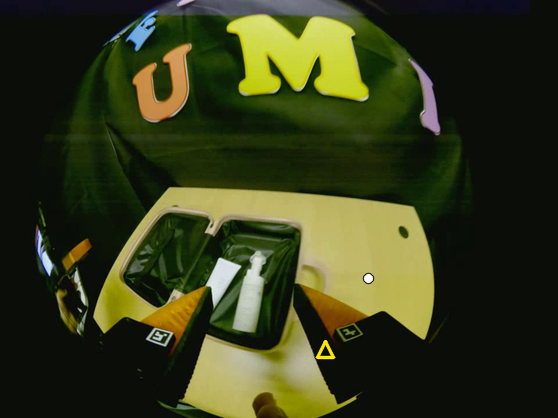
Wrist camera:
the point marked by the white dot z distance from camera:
39.9 cm
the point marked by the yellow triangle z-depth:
7.4 cm
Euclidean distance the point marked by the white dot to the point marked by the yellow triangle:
39.0 cm
